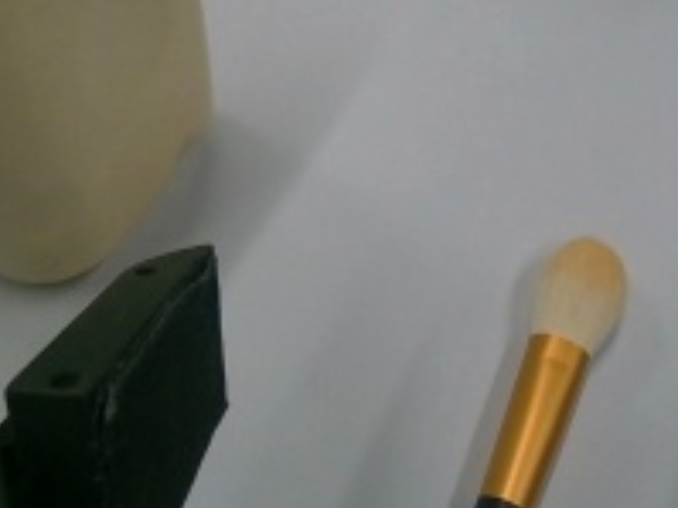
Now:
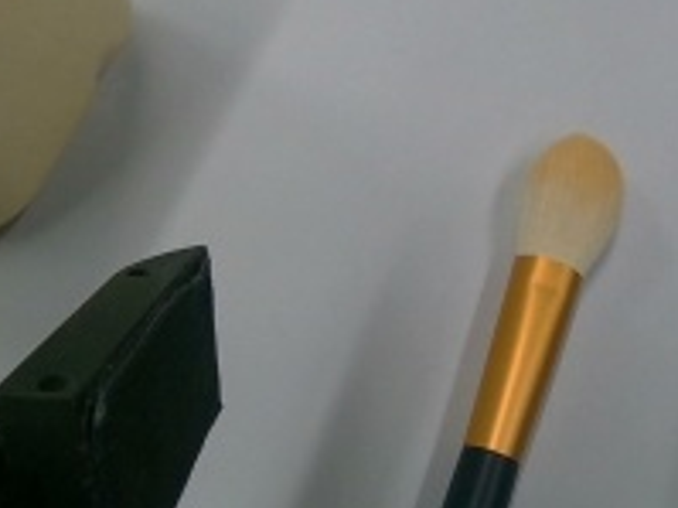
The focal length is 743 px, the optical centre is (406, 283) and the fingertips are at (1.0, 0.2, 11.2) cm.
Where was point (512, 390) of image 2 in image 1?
[525, 449]
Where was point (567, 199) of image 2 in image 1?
[577, 287]
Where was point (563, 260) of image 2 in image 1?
[574, 340]
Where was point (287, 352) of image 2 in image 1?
[320, 409]
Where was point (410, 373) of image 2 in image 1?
[431, 434]
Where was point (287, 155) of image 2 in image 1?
[332, 238]
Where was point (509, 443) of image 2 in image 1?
[521, 495]
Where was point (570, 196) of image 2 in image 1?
[580, 284]
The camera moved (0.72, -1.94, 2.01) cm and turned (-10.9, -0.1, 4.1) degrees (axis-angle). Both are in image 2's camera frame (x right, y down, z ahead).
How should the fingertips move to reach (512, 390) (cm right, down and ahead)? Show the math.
Same point in image 1: (525, 449)
Lens distortion: small
With the camera's turn undone = (525, 449) rotated by (10.9, 0.1, -4.1) degrees = (530, 296)
Shift in y = 296 - 390 = -94 px
Pixels from centre = 296 - 283 = 13 px
Depth = (focal length * move down - pixels from centre * move ahead) / shift = (743 * (-1.94) - 13 * 2.01) / (-94) = (-1441.42 - 26.13) / (-94) = -1467.55 / (-94) = 15.6 cm
Right of the camera = (x - centre x) * depth / focal length = (512 - 406) * 15.6 / 743 = 2.2 cm
Down from the camera = (y - centre y) * depth / focal length = (390 - 283) * 15.6 / 743 = 2.2 cm
From the fingertips = (right, down, depth) - fingertips = (2.2, 2.2, 15.6) - (1.0, 0.2, 11.2) = (1.2, 2.0, 4.4) cm
Between the fingers? no
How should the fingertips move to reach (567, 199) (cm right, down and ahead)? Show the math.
Same point in image 1: (577, 287)
Lens distortion: small
With the camera's turn undone = (577, 287) rotated by (10.9, 0.1, -4.1) degrees = (576, 131)
Shift in y = 131 - 199 = -68 px
Pixels from centre = 131 - 283 = -152 px
Depth = (focal length * move down - pixels from centre * move ahead) / shift = (743 * (-1.94) - (-152) * 2.01) / (-68) = (-1441.42 - (-305.52)) / (-68) = -1135.9 / (-68) = 16.7 cm
Right of the camera = (x - centre x) * depth / focal length = (567 - 406) * 16.7 / 743 = 3.6 cm
Down from the camera = (y - centre y) * depth / focal length = (199 - 283) * 16.7 / 743 = -1.9 cm
From the fingertips = (right, down, depth) - fingertips = (3.6, -1.9, 16.7) - (1.0, 0.2, 11.2) = (2.6, -2.1, 5.5) cm
Between the fingers? no
